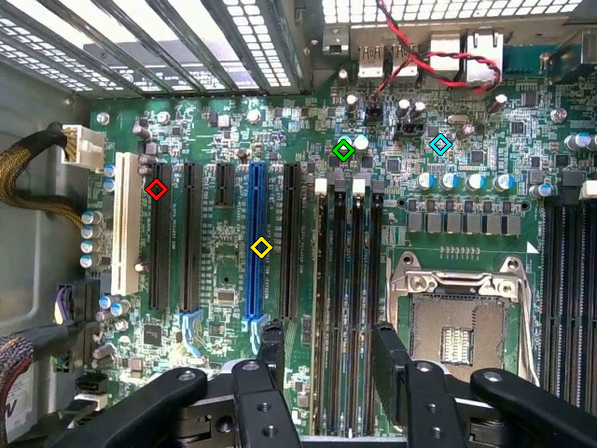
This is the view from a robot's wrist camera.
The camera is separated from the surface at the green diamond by 210 millimeters.
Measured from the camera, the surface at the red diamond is 221 millimeters away.
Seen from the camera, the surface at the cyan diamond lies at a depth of 207 millimeters.
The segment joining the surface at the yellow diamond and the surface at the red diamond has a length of 73 millimeters.
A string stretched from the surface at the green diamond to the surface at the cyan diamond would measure 55 millimeters.
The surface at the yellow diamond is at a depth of 216 millimeters.
